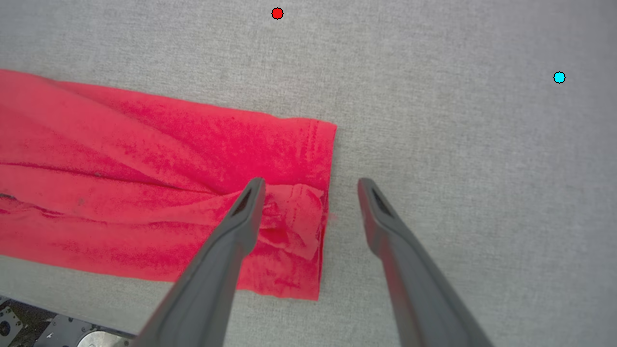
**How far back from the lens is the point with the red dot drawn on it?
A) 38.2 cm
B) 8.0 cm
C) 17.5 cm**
C

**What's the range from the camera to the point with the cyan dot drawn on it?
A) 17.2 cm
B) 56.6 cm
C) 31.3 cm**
A

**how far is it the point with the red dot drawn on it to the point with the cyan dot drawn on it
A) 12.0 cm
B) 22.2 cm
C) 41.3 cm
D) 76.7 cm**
B

